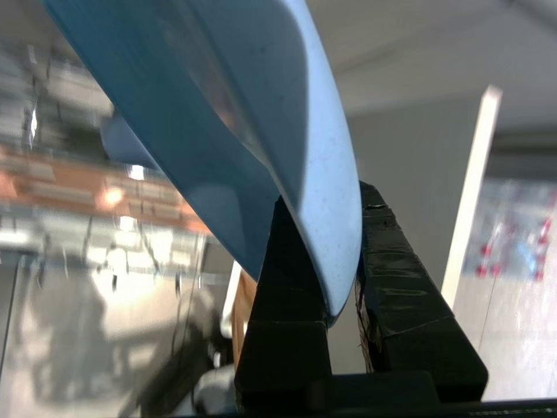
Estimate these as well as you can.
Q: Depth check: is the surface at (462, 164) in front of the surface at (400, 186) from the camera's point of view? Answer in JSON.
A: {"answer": true}
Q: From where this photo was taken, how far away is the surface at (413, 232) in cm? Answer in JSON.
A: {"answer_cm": 28.8}
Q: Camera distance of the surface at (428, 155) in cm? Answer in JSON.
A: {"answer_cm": 29.1}
